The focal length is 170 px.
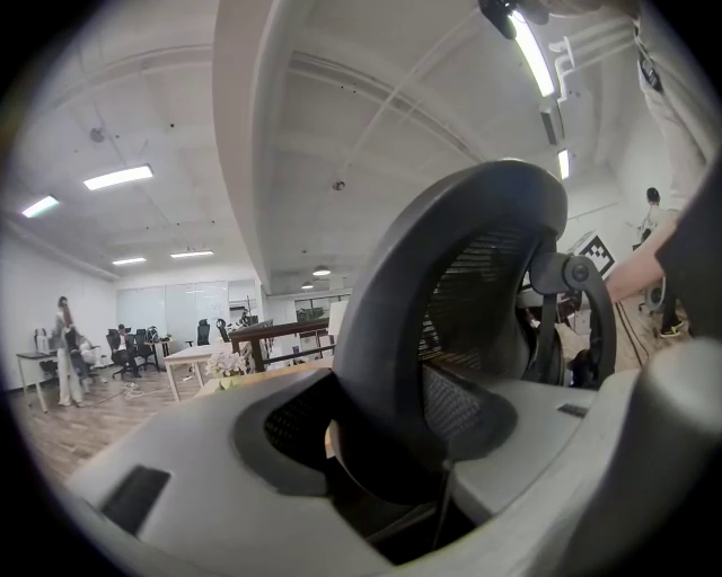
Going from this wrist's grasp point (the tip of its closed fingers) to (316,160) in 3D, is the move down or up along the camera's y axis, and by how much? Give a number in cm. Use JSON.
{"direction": "up", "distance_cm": 190.4}

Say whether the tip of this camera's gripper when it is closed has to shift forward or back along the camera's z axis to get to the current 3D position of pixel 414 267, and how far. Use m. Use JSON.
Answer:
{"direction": "back", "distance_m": 0.044}

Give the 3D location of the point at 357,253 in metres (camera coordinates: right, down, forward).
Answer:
(-0.296, -1.095, 5.573)

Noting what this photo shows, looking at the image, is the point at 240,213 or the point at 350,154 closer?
the point at 240,213

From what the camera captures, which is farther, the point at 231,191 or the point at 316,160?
the point at 316,160

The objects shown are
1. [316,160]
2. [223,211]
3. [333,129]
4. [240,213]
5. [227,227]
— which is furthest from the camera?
[227,227]

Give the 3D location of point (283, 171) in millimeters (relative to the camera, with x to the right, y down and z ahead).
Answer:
(-1248, -1736, 2154)

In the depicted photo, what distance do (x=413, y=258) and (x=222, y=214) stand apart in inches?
165.31

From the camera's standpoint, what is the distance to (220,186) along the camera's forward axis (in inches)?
81.05

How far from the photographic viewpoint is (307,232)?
3922 millimetres

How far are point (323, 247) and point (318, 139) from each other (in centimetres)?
314.2

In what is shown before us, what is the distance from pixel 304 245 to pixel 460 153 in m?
4.056

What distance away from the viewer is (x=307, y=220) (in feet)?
11.371

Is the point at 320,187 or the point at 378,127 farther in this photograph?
the point at 320,187

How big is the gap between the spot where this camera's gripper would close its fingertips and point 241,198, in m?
1.656

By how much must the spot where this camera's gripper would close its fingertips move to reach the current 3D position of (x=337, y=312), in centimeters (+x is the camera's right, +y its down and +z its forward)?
(-15.1, 8.4, 74.5)

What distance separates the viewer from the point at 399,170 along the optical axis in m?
2.605

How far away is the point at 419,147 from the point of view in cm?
211.5

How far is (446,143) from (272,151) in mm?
2411

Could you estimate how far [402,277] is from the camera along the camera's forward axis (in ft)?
0.218

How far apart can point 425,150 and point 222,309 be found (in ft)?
16.807

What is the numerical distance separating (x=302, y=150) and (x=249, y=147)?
1.546m

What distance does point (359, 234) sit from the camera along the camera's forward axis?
4.531 metres

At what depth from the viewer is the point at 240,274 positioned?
357.3 centimetres

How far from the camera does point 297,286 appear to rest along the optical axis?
517.5 centimetres

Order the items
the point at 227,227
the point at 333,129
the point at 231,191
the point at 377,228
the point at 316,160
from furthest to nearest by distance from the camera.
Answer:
1. the point at 377,228
2. the point at 227,227
3. the point at 316,160
4. the point at 333,129
5. the point at 231,191

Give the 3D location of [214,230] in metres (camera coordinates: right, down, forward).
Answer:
(-3.433, -1.264, 3.024)
